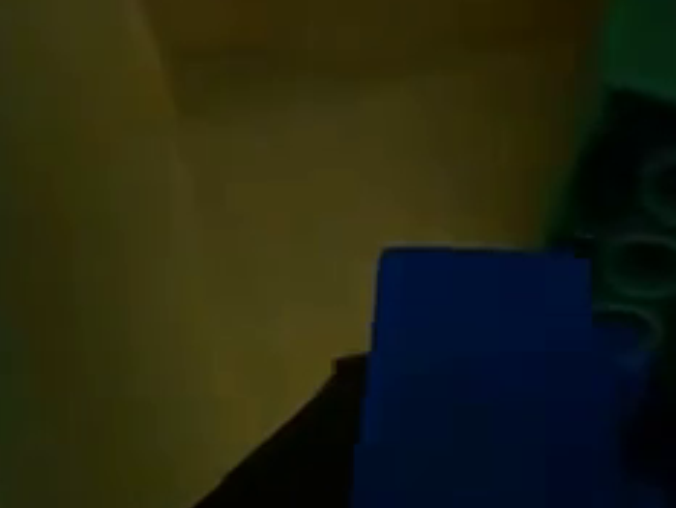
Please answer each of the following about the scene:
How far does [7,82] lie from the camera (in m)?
0.135

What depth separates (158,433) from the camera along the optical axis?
0.168m

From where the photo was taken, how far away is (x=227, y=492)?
0.233ft

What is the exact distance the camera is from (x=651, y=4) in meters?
0.099

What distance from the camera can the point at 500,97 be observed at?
13.8 centimetres

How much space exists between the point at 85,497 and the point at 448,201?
0.073 m

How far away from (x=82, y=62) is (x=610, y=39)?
0.260 feet

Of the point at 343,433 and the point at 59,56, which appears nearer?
the point at 343,433

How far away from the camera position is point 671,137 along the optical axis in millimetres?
99

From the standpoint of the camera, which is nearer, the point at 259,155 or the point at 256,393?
the point at 259,155

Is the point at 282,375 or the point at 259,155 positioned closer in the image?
the point at 259,155

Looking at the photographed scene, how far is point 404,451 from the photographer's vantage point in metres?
0.079

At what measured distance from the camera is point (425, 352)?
0.086 metres

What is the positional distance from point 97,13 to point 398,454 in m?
0.089

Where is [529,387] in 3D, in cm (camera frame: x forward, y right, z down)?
(8.3, 1.7, 1.2)

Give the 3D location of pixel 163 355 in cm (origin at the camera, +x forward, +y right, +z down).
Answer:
(16.7, -3.0, 1.8)

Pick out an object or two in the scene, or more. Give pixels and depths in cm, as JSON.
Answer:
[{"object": "blue block", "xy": [485, 471], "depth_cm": 7.7}]

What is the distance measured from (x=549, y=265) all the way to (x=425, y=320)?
0.015m
